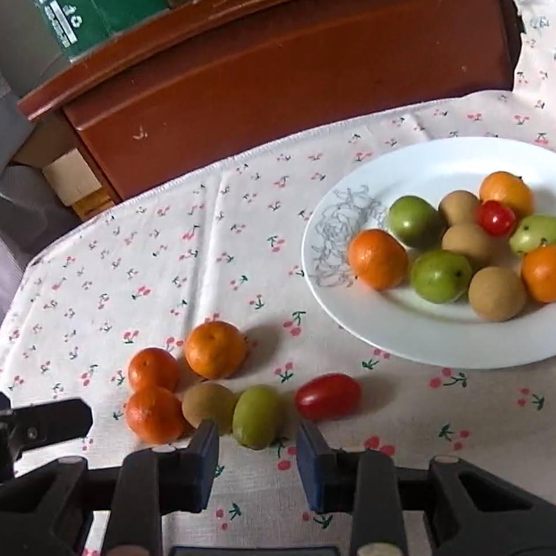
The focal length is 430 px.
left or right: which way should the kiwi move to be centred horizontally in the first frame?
Left.
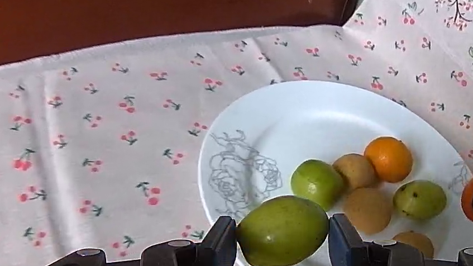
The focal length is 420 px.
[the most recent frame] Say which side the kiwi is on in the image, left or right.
Right.
